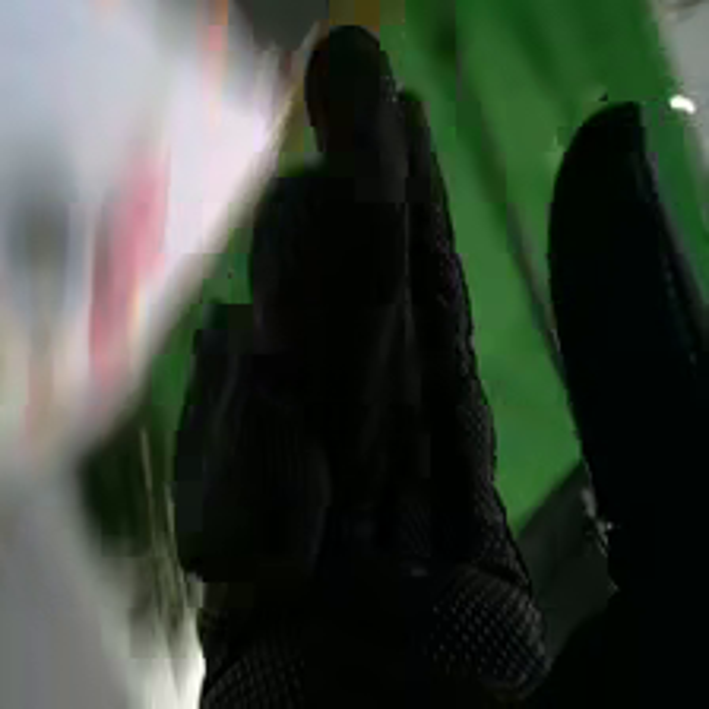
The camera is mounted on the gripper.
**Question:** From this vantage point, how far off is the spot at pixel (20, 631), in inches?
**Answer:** about 96.5 inches

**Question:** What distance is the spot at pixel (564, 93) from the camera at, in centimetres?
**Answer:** about 127.2 centimetres

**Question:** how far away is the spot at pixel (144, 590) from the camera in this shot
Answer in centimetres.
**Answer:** about 265.3 centimetres

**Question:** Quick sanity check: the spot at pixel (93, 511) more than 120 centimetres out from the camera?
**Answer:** yep

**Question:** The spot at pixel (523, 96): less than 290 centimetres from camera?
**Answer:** yep

